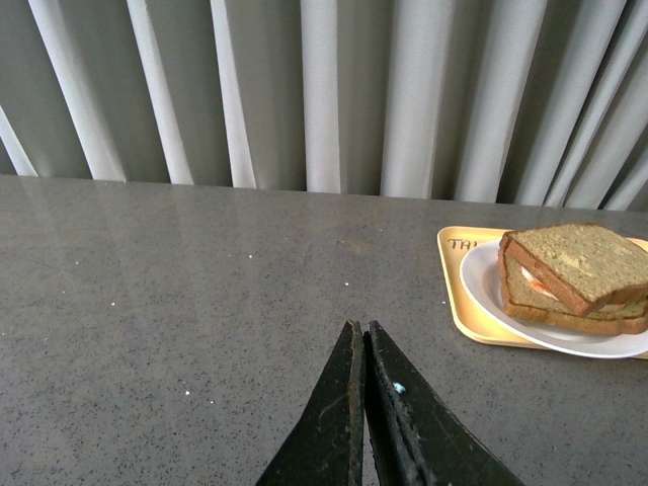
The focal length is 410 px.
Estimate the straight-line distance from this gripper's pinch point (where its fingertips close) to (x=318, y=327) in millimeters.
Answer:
335

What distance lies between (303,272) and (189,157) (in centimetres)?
32.2

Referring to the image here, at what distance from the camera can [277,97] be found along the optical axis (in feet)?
2.060

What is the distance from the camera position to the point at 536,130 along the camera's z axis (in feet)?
2.006

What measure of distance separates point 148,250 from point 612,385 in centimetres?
55.7

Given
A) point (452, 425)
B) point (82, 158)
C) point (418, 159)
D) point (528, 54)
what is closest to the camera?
point (452, 425)

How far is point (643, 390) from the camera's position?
362 millimetres

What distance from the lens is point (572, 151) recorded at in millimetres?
601

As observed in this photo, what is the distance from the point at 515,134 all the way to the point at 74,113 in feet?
2.338

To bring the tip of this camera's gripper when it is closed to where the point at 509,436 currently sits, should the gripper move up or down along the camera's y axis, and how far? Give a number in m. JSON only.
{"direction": "down", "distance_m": 0.132}

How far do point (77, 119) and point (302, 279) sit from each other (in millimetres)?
492

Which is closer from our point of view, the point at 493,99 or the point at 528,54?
the point at 528,54

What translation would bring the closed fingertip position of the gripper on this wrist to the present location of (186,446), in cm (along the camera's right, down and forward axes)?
(-11.8, 13.6, 21.6)

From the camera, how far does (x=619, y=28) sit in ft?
1.676

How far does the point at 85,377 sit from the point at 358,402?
393 millimetres

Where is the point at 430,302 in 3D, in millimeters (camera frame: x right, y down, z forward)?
(122, 63, 462)

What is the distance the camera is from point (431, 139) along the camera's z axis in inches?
24.13

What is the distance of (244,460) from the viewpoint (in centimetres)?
30.8

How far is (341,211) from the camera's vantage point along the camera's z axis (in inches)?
25.70

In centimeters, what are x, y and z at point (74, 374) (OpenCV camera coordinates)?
(-23.7, 12.0, 37.9)

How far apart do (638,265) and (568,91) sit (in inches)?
11.17

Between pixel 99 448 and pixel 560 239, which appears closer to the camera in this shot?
pixel 99 448

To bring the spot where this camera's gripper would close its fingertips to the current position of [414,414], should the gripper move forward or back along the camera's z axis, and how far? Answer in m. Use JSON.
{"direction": "back", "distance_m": 0.035}

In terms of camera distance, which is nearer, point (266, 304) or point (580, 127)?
point (266, 304)

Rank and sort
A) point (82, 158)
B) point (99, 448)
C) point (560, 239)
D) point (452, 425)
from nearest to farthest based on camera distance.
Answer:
point (452, 425) < point (99, 448) < point (560, 239) < point (82, 158)

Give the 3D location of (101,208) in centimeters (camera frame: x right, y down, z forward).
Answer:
(-36.8, -6.5, 66.3)

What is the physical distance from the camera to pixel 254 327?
43.0 cm
